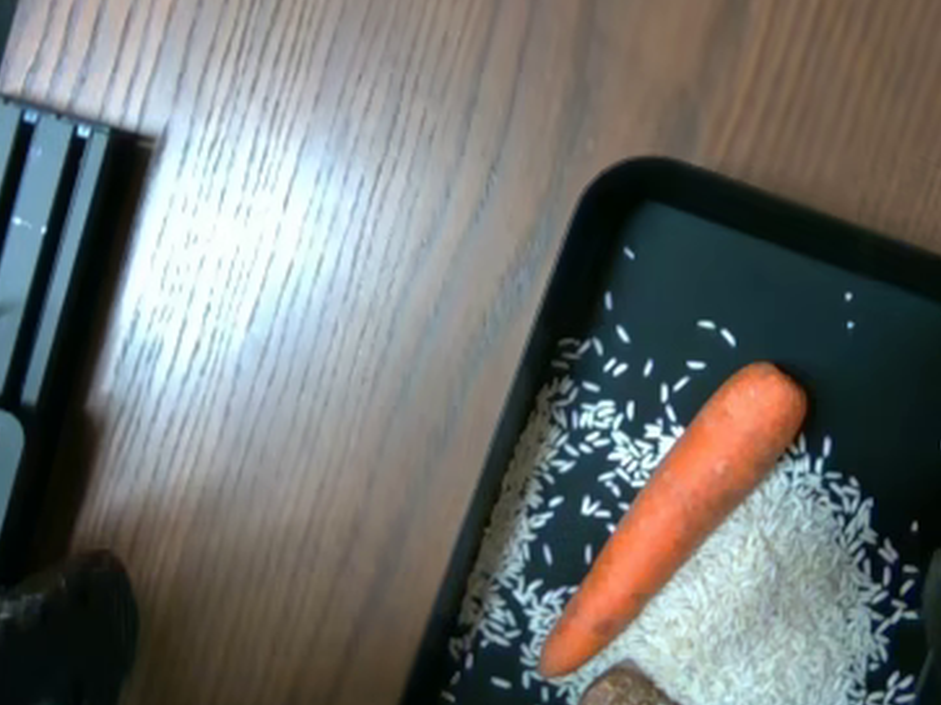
required lateral move for the black tray at column 937, row 355: right
the carrot at column 742, row 433 lateral offset: right: 70 mm
